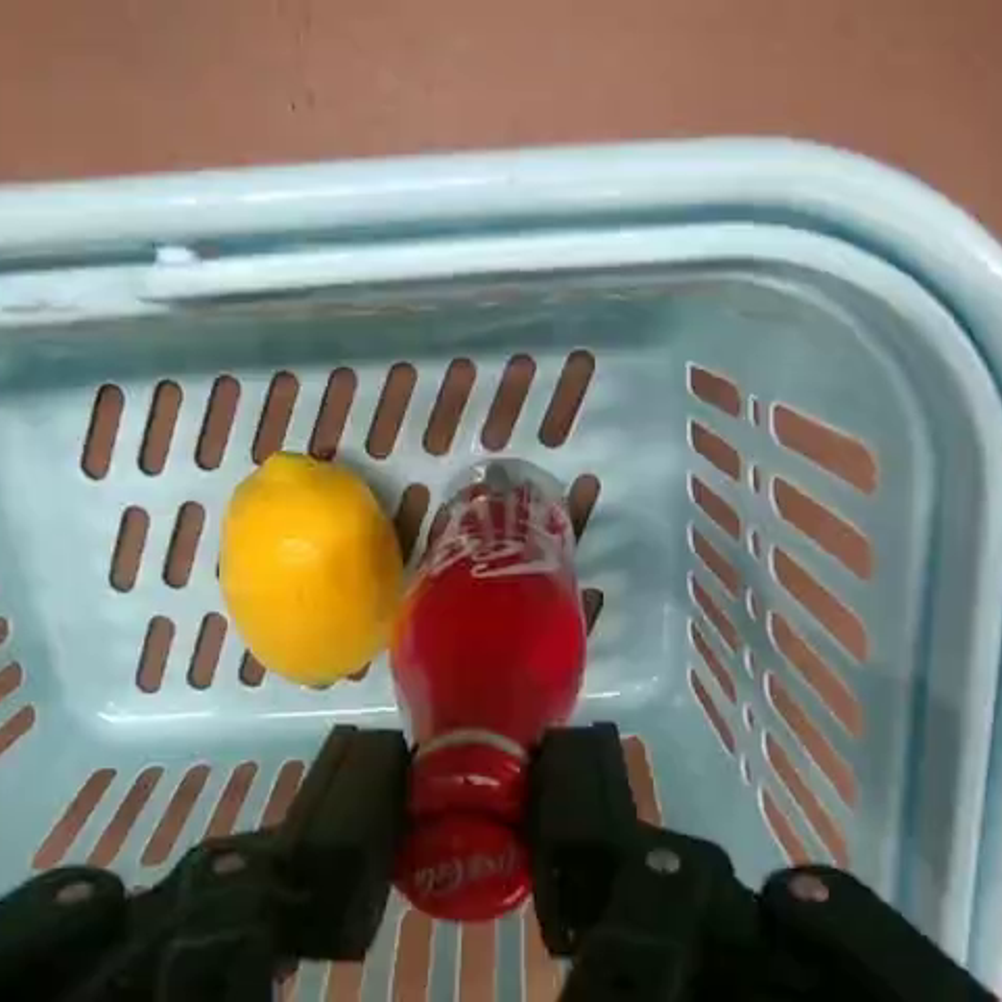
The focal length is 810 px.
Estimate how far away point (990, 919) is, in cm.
15.5
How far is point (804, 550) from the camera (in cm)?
19.8
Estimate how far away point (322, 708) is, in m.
0.338
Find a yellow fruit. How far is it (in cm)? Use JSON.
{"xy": [309, 570], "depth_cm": 26.1}
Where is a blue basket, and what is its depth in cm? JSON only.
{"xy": [476, 186], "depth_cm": 11.2}
